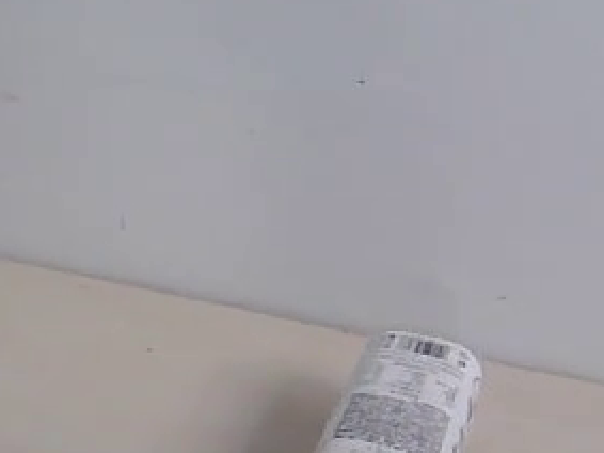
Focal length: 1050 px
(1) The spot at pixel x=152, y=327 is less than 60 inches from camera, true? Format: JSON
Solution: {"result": true}
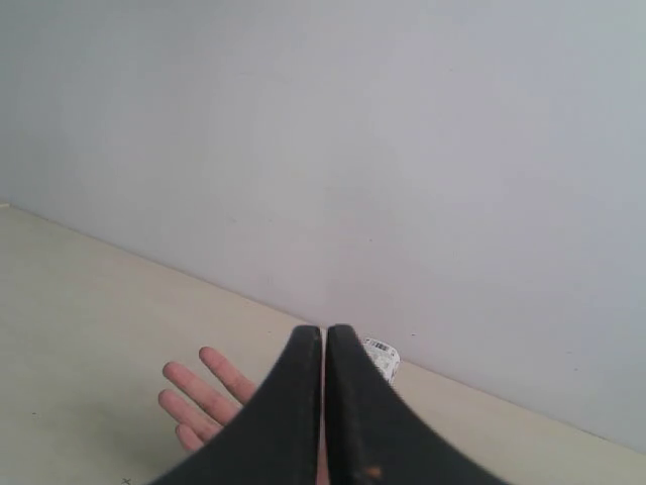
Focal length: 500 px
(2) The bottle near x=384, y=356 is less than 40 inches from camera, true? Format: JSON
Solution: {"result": true}
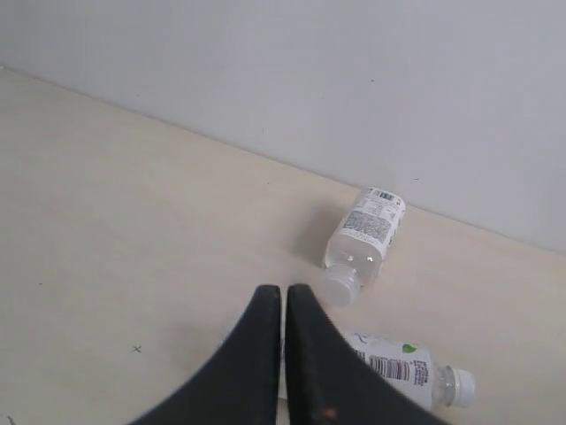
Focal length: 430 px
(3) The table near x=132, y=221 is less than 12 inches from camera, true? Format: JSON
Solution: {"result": false}
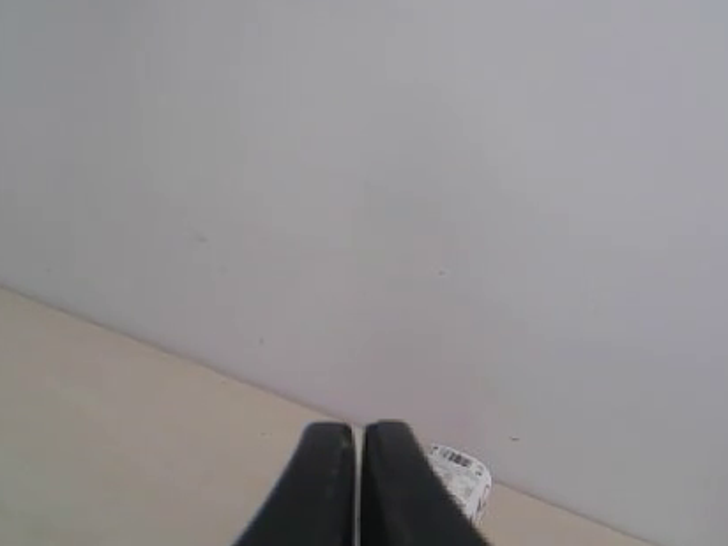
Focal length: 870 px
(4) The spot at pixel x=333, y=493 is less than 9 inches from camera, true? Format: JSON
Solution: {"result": true}
